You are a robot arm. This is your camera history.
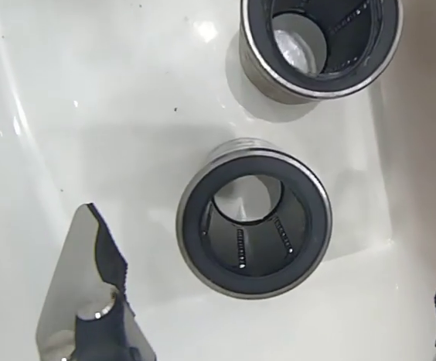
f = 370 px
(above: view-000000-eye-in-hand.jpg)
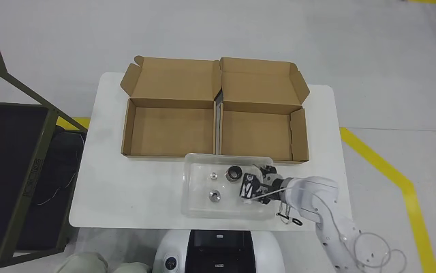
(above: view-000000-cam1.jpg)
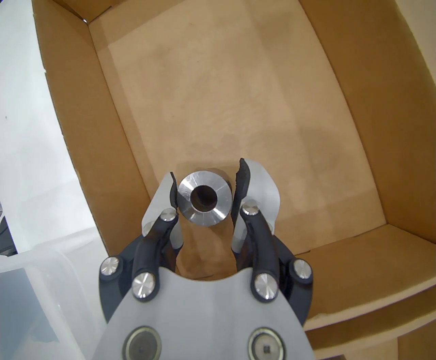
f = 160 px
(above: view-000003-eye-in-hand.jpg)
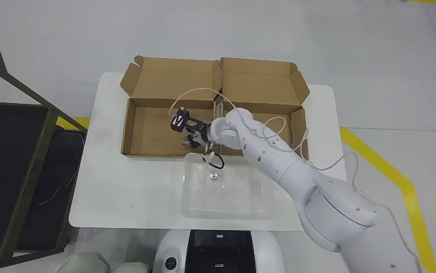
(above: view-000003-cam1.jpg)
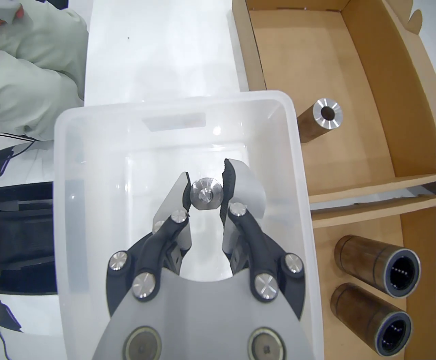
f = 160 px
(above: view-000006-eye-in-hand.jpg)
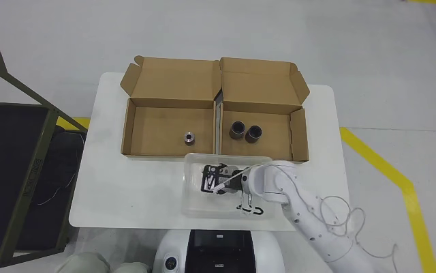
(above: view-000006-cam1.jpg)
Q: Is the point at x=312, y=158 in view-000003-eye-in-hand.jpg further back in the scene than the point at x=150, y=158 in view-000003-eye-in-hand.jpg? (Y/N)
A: N.
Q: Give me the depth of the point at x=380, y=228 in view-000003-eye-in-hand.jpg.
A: 13.2 cm.
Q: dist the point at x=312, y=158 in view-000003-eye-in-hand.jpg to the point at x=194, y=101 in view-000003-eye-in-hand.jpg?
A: 12.0 cm.
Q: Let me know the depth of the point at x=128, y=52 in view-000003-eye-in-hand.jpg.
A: 16.4 cm.
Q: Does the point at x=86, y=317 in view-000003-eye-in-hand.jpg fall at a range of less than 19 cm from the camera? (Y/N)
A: Y.
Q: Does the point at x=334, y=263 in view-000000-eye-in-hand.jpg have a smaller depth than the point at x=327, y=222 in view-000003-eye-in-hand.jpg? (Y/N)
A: N.
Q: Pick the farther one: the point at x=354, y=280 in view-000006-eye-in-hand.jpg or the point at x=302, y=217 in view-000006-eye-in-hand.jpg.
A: The point at x=354, y=280 in view-000006-eye-in-hand.jpg.
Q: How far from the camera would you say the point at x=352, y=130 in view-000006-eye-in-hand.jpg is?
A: 23.3 cm.
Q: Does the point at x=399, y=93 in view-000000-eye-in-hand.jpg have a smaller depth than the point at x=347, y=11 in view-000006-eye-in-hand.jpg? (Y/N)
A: Y.
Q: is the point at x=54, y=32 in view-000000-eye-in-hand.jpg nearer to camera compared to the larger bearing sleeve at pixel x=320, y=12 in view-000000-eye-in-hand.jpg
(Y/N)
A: N.
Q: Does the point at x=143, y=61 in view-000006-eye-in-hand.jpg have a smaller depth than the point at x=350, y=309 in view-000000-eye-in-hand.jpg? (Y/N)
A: N.
